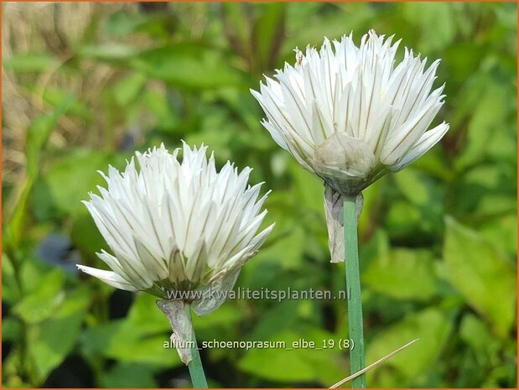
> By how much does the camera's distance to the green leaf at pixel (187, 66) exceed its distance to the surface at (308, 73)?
18.4 centimetres
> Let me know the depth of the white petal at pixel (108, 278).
19.7 centimetres
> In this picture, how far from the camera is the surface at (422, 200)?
36.8 centimetres
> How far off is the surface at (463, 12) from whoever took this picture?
44.4 centimetres
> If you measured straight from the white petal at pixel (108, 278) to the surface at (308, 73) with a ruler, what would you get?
5.0 centimetres
